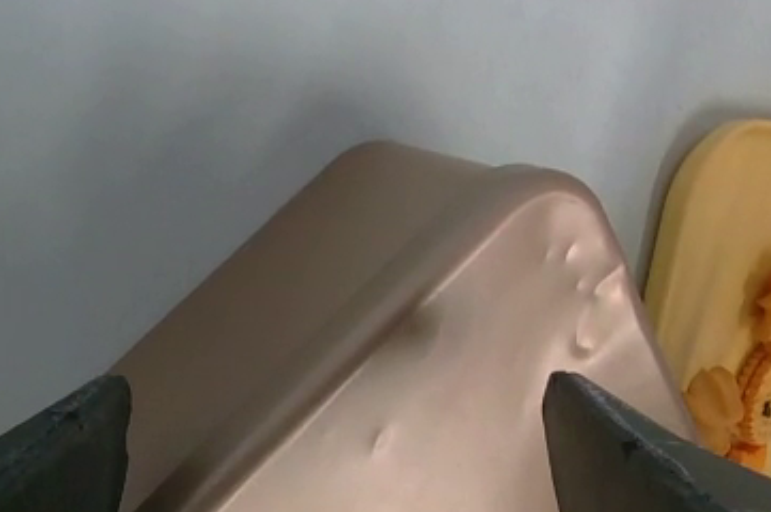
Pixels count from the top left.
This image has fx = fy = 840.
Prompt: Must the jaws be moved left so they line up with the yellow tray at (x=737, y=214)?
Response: No

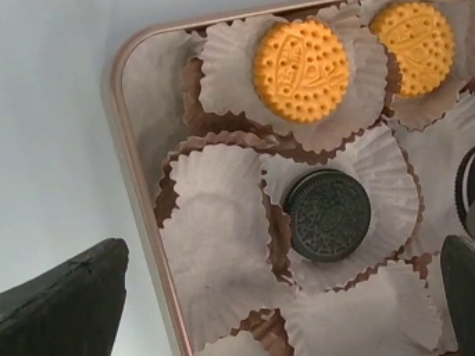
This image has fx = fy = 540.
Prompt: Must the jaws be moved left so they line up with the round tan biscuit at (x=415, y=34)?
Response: No

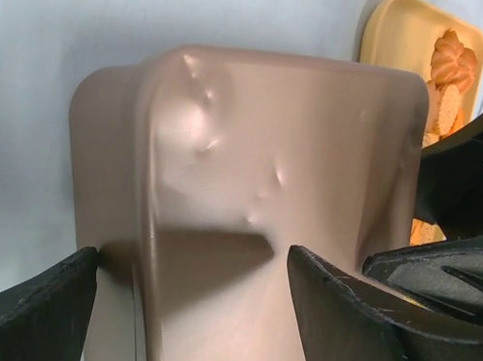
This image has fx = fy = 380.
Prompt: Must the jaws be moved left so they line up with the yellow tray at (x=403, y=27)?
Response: No

